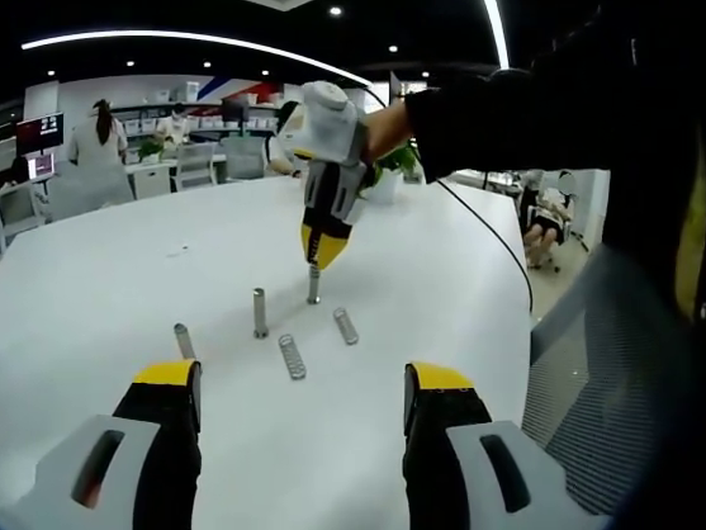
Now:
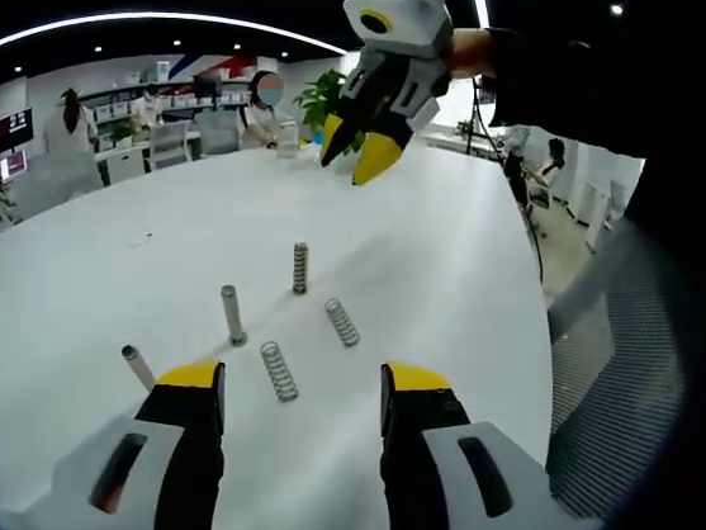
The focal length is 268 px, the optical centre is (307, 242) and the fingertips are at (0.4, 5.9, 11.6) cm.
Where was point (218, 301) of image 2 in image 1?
[249, 300]
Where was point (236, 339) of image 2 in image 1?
[260, 332]
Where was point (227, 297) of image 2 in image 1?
[257, 297]
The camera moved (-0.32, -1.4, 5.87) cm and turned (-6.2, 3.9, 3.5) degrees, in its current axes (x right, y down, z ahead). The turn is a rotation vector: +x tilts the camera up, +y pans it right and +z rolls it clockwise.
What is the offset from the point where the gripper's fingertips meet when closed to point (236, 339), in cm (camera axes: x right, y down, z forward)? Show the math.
Same point in image 1: (260, 332)
Lens distortion: small
Without the rotation = (260, 332) rotated by (6.2, -3.9, -3.5) degrees = (247, 305)
Shift in y = 305 − 339 = -34 px
Pixels from centre = 305 − 242 = 63 px
Depth = (focal length × move down − pixels from centre × move ahead) / shift = (268 × (-1.4) − 63 × 5.87) / (-34) = (-375.2 − 369.81) / (-34) = -745.01 / (-34) = 21.9 cm
Right of the camera ≈ -6.3 cm
Down from the camera ≈ 8.5 cm
Offset = (right, down, depth) − fingertips = (-6.3, 8.5, 21.9) − (0.4, 5.9, 11.6) = (-6.7, 2.6, 10.3) cm
Between the fingers? no
